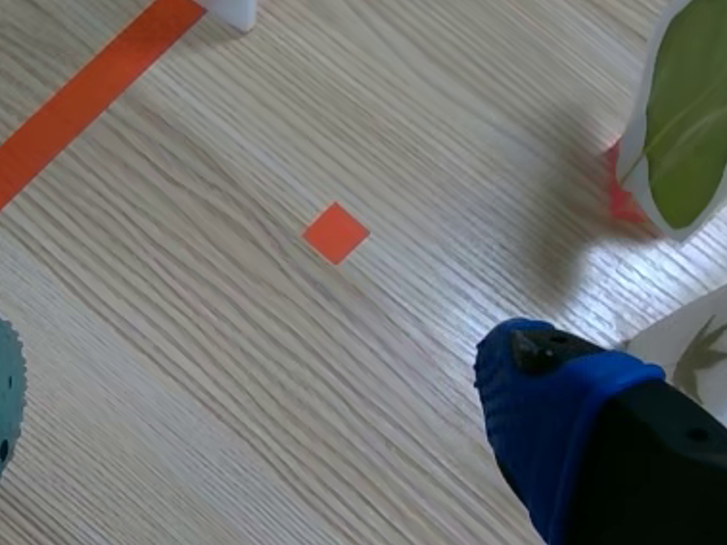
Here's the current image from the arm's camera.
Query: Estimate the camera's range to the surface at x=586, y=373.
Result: Its depth is about 9.9 cm.
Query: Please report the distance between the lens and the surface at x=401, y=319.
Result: The surface at x=401, y=319 sits about 30.5 cm away.
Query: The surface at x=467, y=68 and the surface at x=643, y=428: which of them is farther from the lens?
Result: The farther one is the surface at x=467, y=68.
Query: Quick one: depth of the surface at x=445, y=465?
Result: Somewhere near 29.1 cm.
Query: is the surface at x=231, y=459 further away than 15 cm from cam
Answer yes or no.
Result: Yes.
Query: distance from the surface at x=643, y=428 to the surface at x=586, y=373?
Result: approx 1.2 cm
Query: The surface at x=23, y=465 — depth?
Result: The depth is 27.0 cm.
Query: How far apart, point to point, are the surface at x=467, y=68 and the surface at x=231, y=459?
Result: About 19.8 cm.
